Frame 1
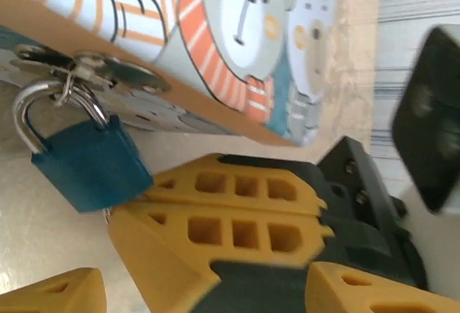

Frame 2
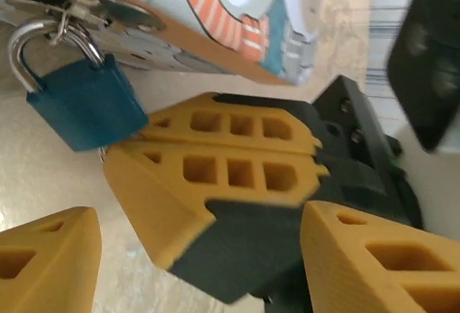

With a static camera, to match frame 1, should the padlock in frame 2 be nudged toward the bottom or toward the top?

toward the bottom

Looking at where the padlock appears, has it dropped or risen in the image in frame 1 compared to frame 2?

dropped

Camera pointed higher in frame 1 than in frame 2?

yes

